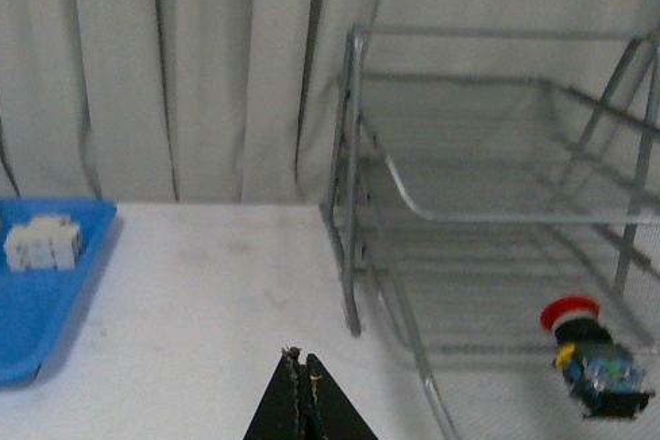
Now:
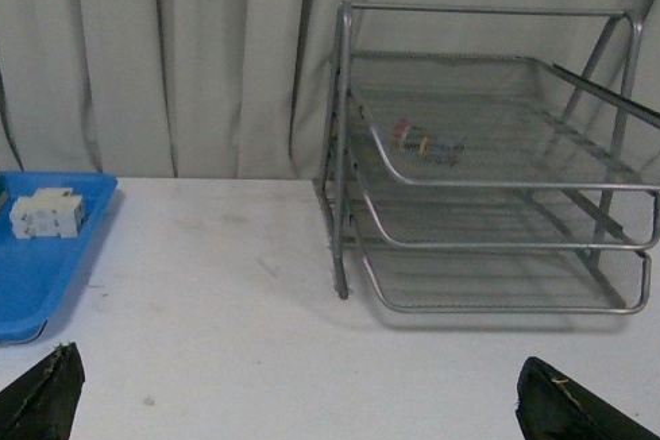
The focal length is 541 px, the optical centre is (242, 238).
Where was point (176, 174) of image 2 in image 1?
[177, 200]
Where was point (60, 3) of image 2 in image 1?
[57, 25]
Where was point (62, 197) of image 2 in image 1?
[59, 226]
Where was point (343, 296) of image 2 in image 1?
[355, 333]
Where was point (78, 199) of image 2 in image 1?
[76, 228]
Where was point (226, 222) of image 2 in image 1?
[230, 251]
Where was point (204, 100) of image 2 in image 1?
[207, 124]
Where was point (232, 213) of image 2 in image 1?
[237, 242]
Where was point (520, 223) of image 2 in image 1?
[536, 251]
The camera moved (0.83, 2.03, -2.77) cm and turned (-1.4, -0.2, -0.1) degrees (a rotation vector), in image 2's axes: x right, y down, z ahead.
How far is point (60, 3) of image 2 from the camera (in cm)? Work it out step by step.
In image 1: (57, 25)
Lens distortion: small
With the camera's turn undone = (57, 25) rotated by (1.4, 0.2, 0.1) degrees = (58, 10)
Parallax in y = 10 - 3 = 7 px, too small to triangulate
Depth by eye ≈ 61.5 cm
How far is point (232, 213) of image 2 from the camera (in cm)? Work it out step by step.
In image 1: (237, 242)
Lens distortion: small
With the camera's turn undone = (237, 242) rotated by (1.4, 0.2, 0.1) degrees = (239, 229)
Parallax in y = 229 - 213 = 16 px
Pixels from centre = 229 - 238 = -9 px
Depth = (focal length · move down - pixels from centre · move ahead) / parallax = (541 · 2.03 - (-9) · (-2.77)) / 16 = (1098.23 - 24.93) / 16 = 1073.3 / 16 = 67.1 cm
